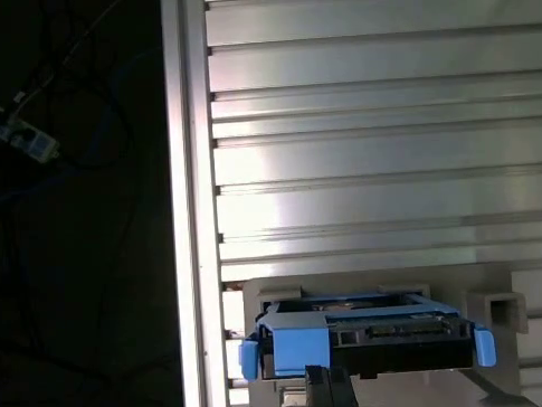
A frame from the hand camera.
Operator: What depth does the camera see pixel (319, 357) at? A rough figure will do. Reply in plain English.
Robot: The camera sees pixel (319, 357) at a depth of 202 millimeters.
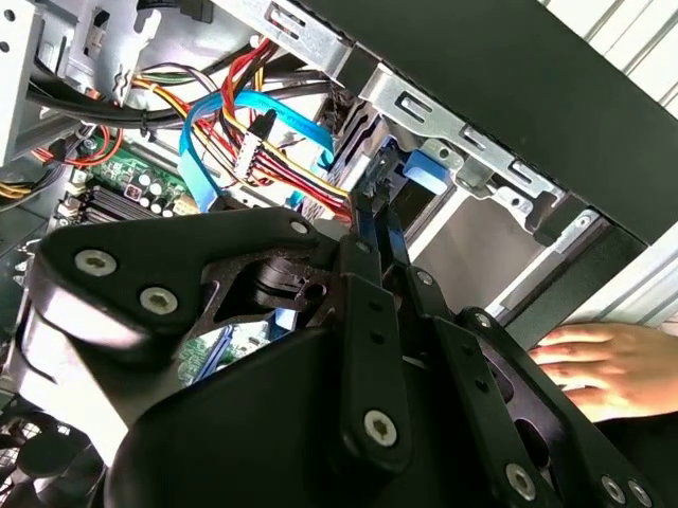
Operator: What depth does the camera see pixel (513, 20) at? A rough figure will do. Reply in plain English.
Robot: The camera sees pixel (513, 20) at a depth of 118 millimeters.
